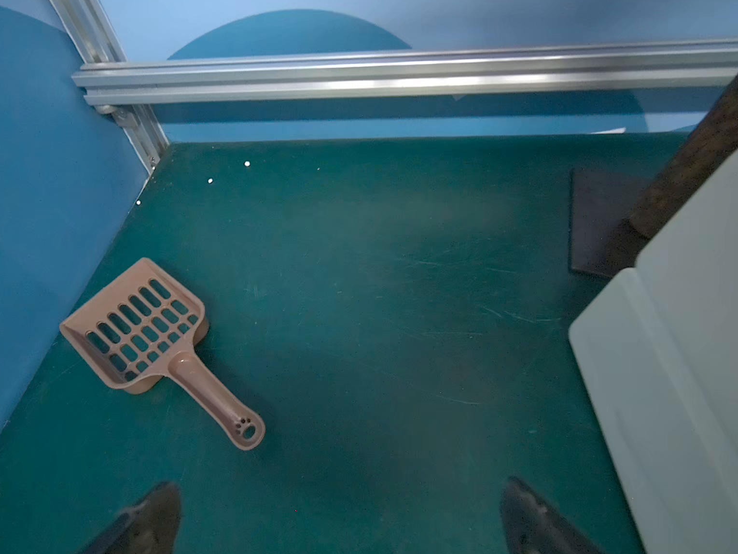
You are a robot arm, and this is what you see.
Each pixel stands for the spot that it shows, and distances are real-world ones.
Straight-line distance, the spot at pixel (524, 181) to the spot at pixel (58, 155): 504 millimeters.
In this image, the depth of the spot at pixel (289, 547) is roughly 181 millimeters.
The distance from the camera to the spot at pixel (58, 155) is 326 millimeters.
